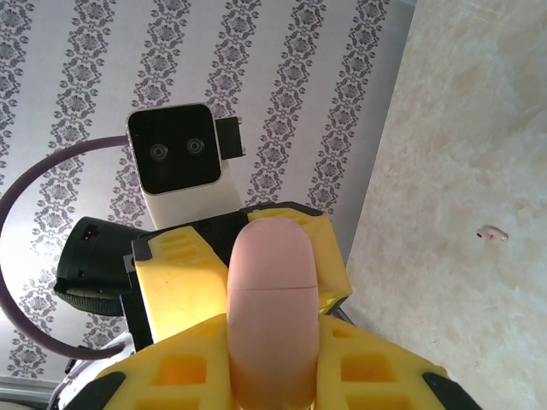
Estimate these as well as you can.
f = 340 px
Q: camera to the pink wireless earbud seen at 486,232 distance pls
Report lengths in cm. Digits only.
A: 37.9
